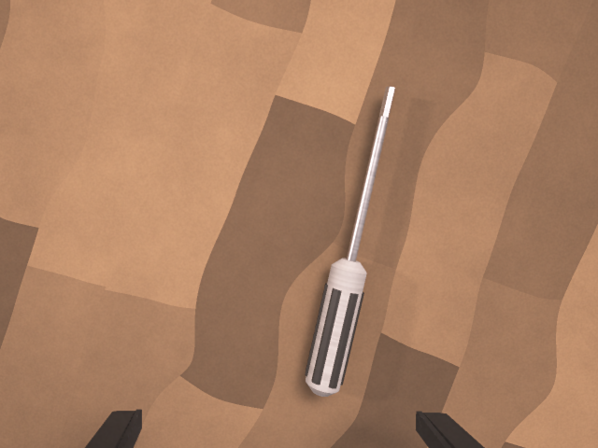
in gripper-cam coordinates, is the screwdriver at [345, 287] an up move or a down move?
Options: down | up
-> up
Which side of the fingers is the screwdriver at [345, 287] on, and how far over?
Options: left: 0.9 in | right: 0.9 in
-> right: 0.9 in
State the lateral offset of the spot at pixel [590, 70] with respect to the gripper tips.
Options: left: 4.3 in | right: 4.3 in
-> right: 4.3 in
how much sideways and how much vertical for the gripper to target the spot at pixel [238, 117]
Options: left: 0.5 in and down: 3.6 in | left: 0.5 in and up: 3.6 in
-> left: 0.5 in and up: 3.6 in
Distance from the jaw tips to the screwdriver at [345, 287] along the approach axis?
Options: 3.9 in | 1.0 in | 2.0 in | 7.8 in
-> 1.0 in
